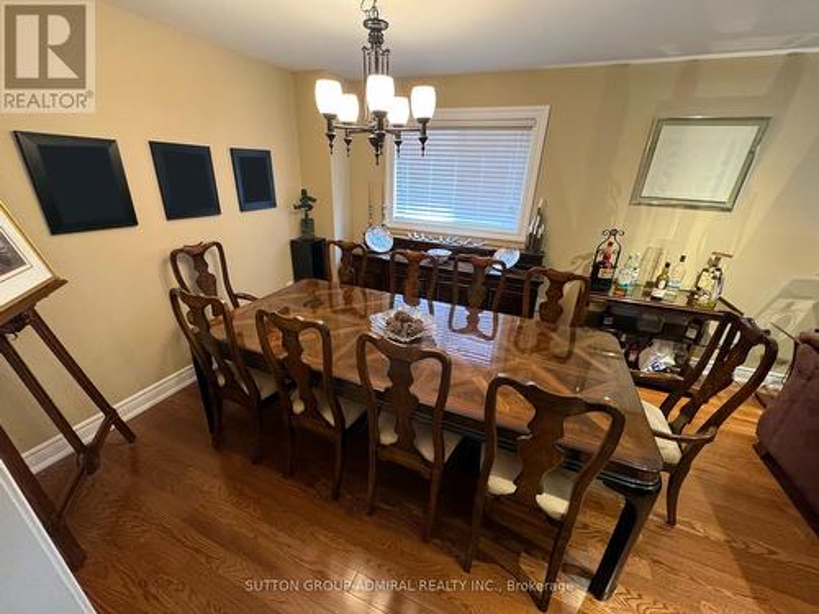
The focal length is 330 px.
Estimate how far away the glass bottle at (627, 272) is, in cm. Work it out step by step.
Endpoints: (631, 253), (623, 296)
Physical span ≈ 34.1 cm
Span in pixels = √((631 - 623)² + (296 - 253)²) = 44 px
Depth = focal length · physical span / span in pixels = 330 · 34.1 / 44 = 255.8 cm
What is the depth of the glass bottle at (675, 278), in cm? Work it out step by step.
Endpoints: (680, 255), (672, 301)
Physical span ≈ 37.3 cm
Span in pixels = √((680 - 672)² + (301 - 255)²) = 47 px
Depth = focal length · physical span / span in pixels = 330 · 37.3 / 47 = 261.9 cm
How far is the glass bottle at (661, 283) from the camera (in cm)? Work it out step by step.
Endpoints: (668, 261), (655, 299)
Physical span ≈ 31.2 cm
Span in pixels = √((668 - 655)² + (299 - 261)²) = 40 px
Depth = focal length · physical span / span in pixels = 330 · 31.2 / 40 = 257.4 cm
